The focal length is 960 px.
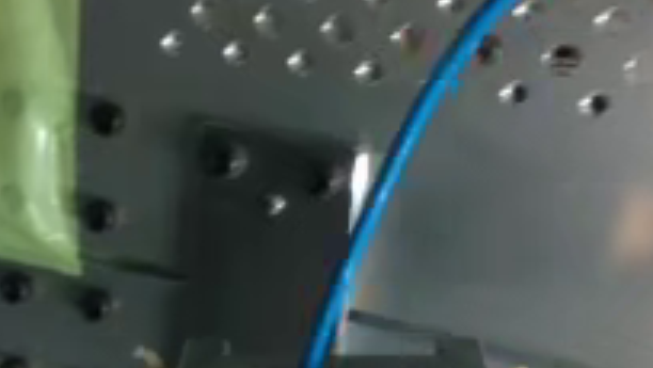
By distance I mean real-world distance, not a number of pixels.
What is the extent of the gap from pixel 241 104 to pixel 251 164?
1.8cm

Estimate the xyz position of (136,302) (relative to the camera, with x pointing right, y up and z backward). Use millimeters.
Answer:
(-60, -37, -300)

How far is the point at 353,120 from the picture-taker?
0.884 feet

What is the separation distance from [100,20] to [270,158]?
67mm

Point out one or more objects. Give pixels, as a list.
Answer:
- blue cable (433, 100)

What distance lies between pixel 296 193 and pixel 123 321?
76 millimetres

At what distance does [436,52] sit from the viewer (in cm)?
26.0

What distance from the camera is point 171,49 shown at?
0.934ft

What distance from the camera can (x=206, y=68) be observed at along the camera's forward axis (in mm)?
282

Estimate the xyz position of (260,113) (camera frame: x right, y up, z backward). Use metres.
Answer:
(-0.019, 0.020, -0.278)

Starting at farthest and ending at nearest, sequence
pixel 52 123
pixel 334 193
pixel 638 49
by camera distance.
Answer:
pixel 52 123 → pixel 334 193 → pixel 638 49

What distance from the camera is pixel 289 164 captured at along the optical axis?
10.70 inches

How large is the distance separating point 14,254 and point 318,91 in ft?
0.387

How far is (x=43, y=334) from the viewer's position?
0.313 m

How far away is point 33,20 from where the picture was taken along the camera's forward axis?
29.6cm

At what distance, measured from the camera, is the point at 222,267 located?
285 millimetres

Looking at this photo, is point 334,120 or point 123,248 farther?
point 123,248

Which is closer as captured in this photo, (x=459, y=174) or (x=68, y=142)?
(x=459, y=174)
